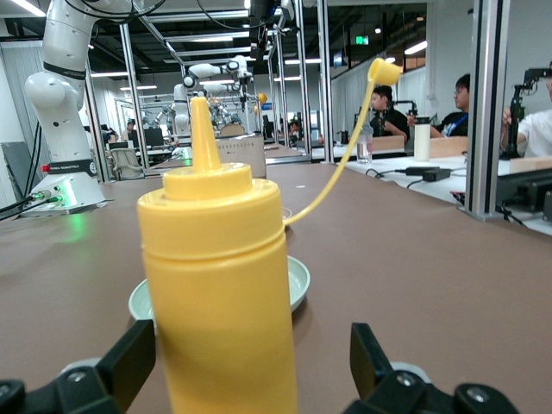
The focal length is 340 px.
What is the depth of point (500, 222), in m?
0.59
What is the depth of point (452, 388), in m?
0.23
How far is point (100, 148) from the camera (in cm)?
168.1
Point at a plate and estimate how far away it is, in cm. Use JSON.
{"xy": [141, 308], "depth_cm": 34.4}
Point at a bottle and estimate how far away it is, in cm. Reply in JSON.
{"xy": [211, 228], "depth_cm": 11.3}
